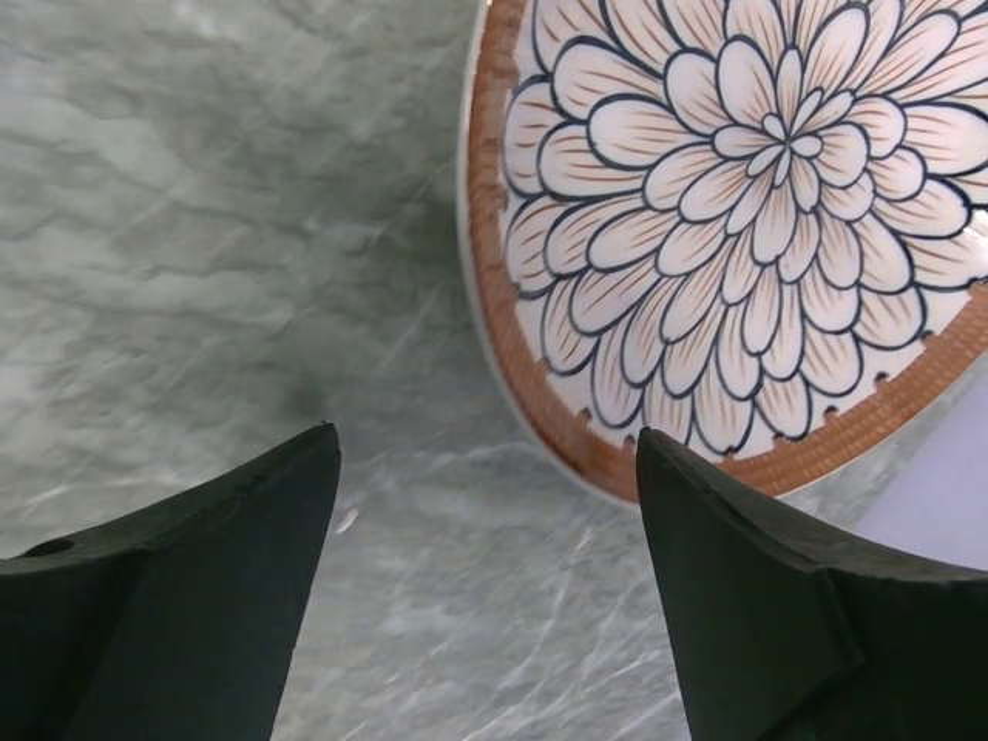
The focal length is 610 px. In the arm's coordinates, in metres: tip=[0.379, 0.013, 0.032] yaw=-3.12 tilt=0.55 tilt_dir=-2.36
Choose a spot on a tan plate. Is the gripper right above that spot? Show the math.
Tan plate: at (726, 223)
Going straight down, the gripper lands at: (451, 393)
Gap right in the image ≈ 0.081 m
Gap up in the image ≈ 0.040 m
Image right, in the arm's axes = (cos(yaw), sin(yaw)) = (cos(-3.12), sin(-3.12)) = (-1.000, -0.022)
Image up, in the arm's axes = (-sin(yaw), cos(yaw)) = (0.022, -1.000)
Move = gap right × image right + gap up × image up = 0.081 × (-1.000, -0.022) + 0.040 × (0.022, -1.000) = (-0.080, -0.042) m
Goal = tip + move = (0.379, 0.013) + (-0.080, -0.042) = (0.299, -0.029) m
Distance to move = √((-0.080)² + (-0.042)²) = 0.090 m
Lined up (within 0.02 m)? 0.090 ≥ 0.02, so no
